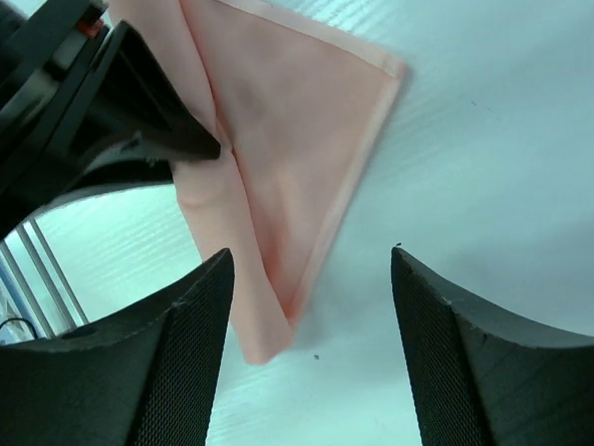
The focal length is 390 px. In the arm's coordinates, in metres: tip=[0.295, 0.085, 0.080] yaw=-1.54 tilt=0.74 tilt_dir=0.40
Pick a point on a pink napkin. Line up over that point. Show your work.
Pink napkin: pixel (293, 93)
Going straight down, the gripper lands at: (353, 219)
Gap right in the image ≈ -0.033 m
Gap up in the image ≈ 0.069 m
Image right, in the arm's axes = (cos(yaw), sin(yaw)) = (cos(-1.54), sin(-1.54)) = (0.031, -1.000)
Image up, in the arm's axes = (-sin(yaw), cos(yaw)) = (1.000, 0.031)
Move = gap right × image right + gap up × image up = -0.033 × (0.031, -1.000) + 0.069 × (1.000, 0.031) = (0.068, 0.035) m
Target = tip + move = (0.295, 0.085) + (0.068, 0.035) = (0.363, 0.120) m
Distance to move = √(0.068² + 0.035²) = 0.076 m
Lined up already (within 0.02 m)? 0.076 ≥ 0.02, so no
